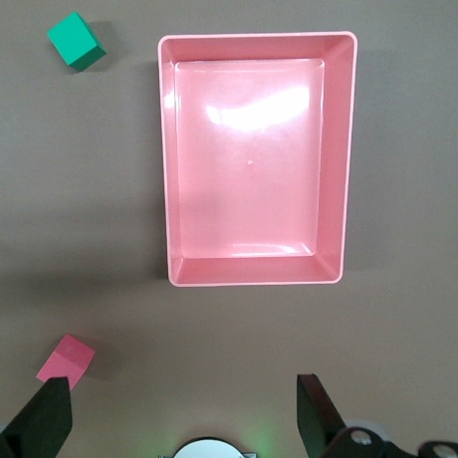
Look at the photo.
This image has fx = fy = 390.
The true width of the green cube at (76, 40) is 5.3 centimetres.
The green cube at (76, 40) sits 50.6 centimetres from the camera.
